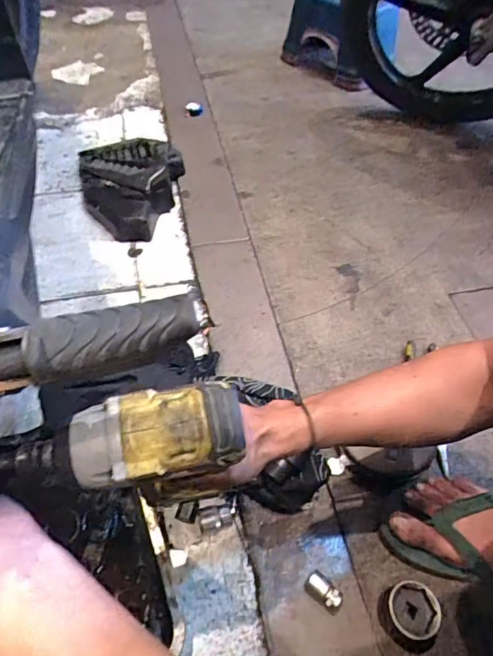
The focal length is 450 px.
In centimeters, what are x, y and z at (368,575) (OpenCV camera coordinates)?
(14.1, 28.5, 52.4)

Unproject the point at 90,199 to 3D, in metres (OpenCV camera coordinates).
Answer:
(-0.306, -0.252, 0.894)

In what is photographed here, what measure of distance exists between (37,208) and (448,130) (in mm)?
921

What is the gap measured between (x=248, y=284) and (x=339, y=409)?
411mm

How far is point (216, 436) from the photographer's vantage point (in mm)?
293

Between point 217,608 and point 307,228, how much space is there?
0.638 meters

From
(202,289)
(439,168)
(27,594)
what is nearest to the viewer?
(27,594)

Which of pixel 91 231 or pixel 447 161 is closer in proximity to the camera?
pixel 91 231

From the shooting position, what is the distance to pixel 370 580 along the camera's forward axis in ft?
1.710

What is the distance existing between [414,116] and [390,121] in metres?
0.059

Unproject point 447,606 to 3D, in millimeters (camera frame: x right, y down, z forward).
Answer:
(226, 312, 510)

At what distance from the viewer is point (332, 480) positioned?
58.0 centimetres

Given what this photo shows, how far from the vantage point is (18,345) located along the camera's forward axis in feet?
0.715

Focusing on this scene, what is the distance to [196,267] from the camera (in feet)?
2.652

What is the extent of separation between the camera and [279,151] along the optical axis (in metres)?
1.008

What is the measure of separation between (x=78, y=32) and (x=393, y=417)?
1.494 metres

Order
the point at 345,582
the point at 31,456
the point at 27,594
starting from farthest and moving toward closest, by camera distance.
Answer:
the point at 345,582 > the point at 31,456 > the point at 27,594

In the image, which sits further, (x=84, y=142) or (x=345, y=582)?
(x=84, y=142)

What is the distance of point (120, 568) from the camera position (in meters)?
0.530

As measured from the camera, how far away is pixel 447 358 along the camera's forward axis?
16.52 inches

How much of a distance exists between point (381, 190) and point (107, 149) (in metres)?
0.590

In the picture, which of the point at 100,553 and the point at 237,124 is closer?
the point at 100,553

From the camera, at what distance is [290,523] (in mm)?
553
